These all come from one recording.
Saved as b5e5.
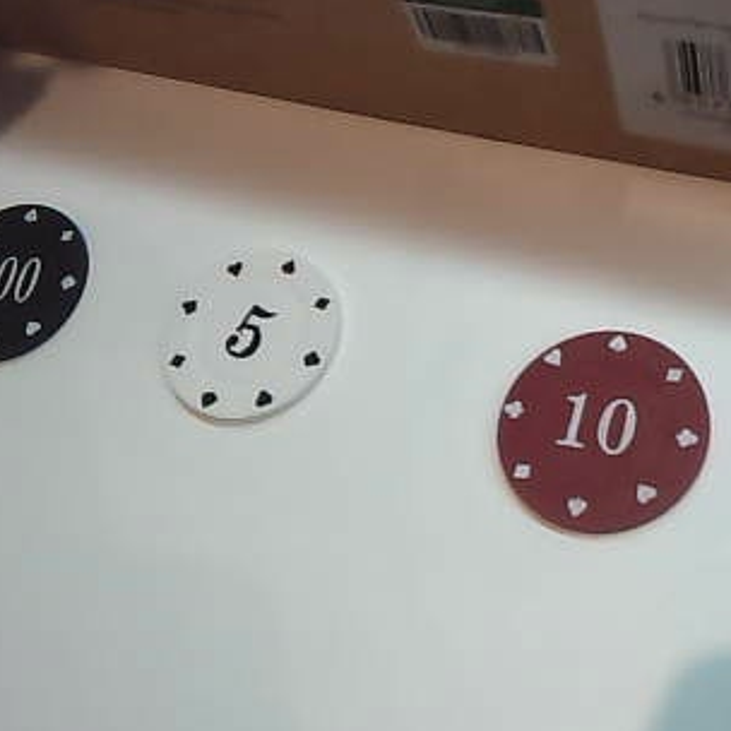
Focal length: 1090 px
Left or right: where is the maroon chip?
Right.
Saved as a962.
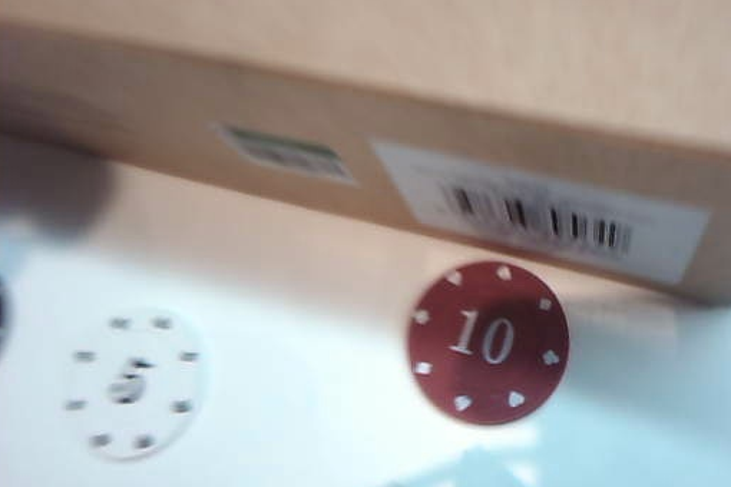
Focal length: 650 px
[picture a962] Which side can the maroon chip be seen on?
Right.
